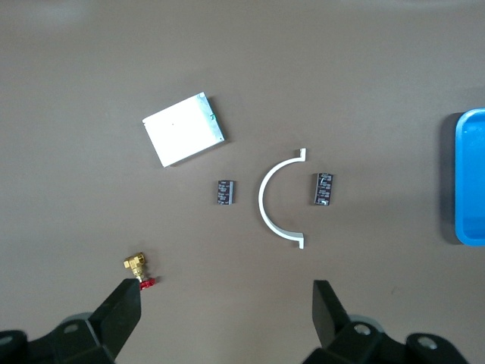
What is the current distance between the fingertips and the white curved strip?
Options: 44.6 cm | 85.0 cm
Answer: 44.6 cm
